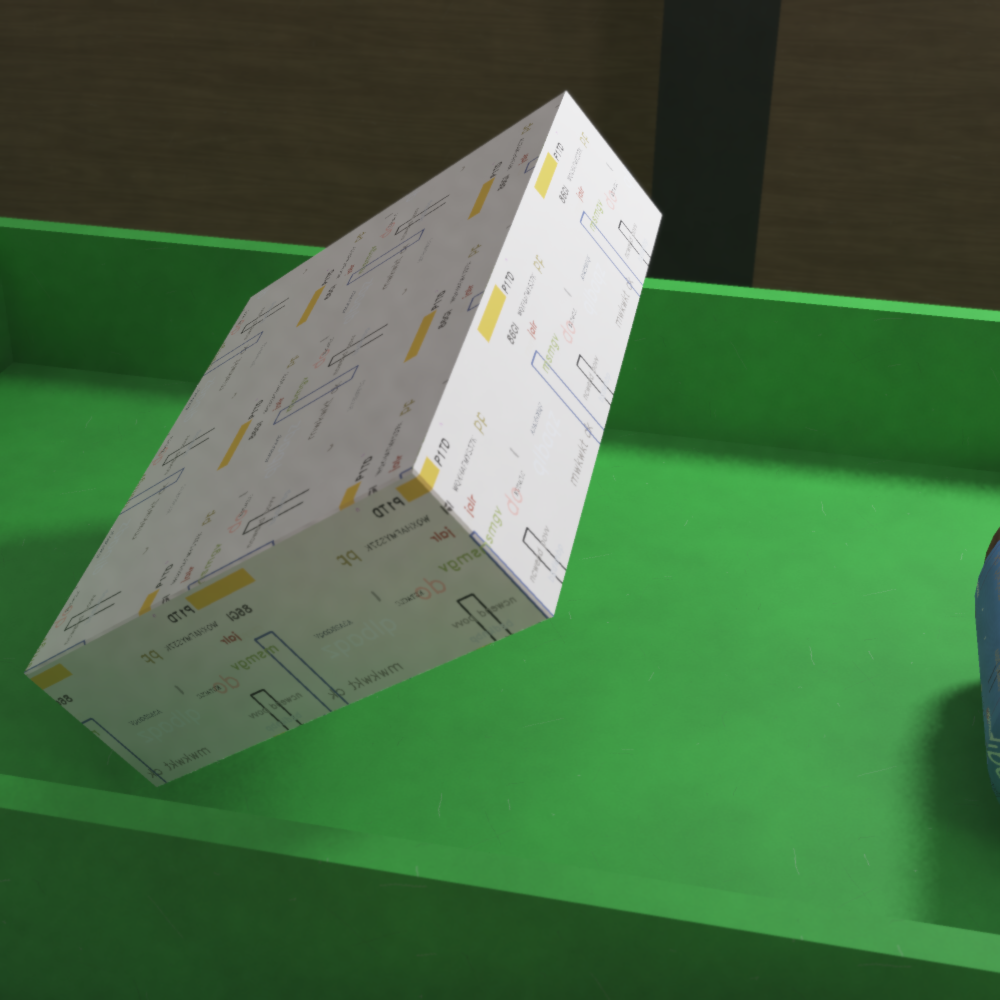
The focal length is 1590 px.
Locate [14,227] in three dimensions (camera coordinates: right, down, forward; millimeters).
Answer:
(-233, -131, 763)

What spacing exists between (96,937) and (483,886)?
11.0cm

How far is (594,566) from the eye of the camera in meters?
0.639

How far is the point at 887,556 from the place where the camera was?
0.650 metres

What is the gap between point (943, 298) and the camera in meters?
2.837

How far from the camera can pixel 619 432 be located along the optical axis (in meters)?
0.743

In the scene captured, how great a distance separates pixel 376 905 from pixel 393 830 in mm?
114

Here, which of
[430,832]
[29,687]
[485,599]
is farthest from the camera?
[29,687]

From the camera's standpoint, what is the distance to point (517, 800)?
513 millimetres

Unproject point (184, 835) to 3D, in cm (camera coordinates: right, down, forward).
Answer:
(-7.7, 8.2, 39.0)

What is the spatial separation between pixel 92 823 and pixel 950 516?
0.417 meters

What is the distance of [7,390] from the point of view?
771mm

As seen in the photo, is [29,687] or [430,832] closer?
[430,832]

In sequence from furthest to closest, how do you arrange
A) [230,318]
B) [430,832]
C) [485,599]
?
[230,318] > [430,832] > [485,599]

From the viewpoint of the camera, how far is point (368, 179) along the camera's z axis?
289.2 cm

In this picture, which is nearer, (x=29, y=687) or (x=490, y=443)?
(x=490, y=443)

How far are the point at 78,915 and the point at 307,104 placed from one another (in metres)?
2.574

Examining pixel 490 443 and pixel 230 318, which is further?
pixel 230 318

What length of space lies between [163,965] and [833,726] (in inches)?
9.80

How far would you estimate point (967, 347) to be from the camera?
69.1 cm

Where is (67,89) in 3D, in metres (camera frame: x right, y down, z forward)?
(-0.789, -0.749, 2.895)

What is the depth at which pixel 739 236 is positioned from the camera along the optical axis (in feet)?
7.404

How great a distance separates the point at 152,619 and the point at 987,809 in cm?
27.2
